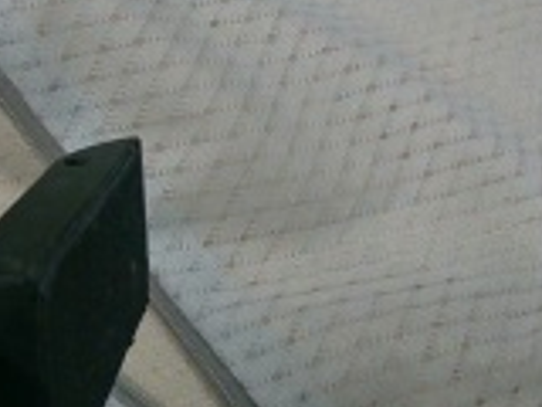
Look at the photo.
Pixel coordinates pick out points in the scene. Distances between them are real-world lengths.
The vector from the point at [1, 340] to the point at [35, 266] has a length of 0.7 centimeters.
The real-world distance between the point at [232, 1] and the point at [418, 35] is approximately 5.1 centimeters.
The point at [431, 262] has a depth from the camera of 15.3 centimeters.
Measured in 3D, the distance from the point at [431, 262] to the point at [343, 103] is 4.0 centimeters.
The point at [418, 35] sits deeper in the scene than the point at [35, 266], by 11.6 centimeters.
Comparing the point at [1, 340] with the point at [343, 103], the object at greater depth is the point at [343, 103].
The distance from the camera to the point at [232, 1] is 16.6 centimeters.
